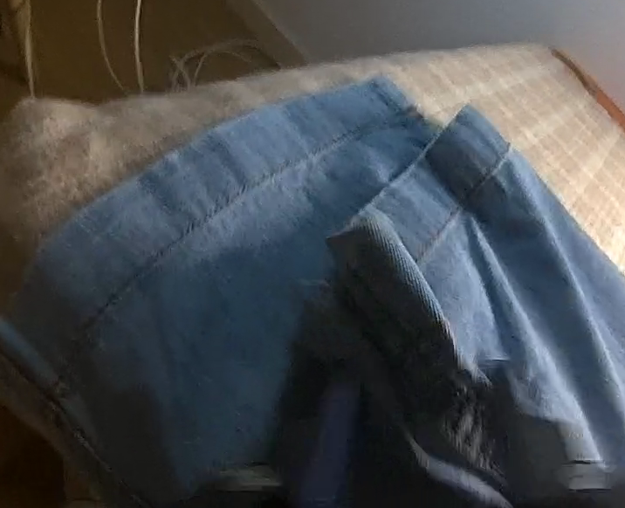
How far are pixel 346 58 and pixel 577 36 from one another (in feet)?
1.144

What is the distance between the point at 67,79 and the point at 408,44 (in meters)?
0.466

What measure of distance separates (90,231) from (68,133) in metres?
0.053

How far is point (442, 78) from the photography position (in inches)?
12.40

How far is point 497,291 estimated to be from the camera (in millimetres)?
176

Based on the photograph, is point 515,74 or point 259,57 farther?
point 259,57

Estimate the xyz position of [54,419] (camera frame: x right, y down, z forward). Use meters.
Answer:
(-0.063, 0.039, 0.114)

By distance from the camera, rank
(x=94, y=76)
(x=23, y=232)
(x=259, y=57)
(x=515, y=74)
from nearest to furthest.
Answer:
(x=23, y=232) → (x=515, y=74) → (x=94, y=76) → (x=259, y=57)

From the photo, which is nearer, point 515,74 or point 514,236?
point 514,236

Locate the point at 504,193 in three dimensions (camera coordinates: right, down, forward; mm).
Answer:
(78, -25, 207)

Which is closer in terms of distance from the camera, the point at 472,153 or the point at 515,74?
the point at 472,153

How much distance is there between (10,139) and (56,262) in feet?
0.212

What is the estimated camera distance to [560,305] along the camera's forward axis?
0.185 meters

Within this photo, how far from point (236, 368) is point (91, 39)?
0.714m

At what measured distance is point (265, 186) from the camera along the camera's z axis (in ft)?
0.562

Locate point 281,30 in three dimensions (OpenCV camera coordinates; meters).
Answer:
(-0.061, -0.361, 0.822)

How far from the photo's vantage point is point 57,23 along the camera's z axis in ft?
2.191

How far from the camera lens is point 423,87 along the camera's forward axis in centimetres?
29.2

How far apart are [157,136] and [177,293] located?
2.73 inches

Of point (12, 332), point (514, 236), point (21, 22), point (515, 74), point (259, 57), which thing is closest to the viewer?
point (12, 332)

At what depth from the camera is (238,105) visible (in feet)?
0.673

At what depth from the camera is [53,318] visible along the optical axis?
0.395 ft

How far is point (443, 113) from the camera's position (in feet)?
0.943
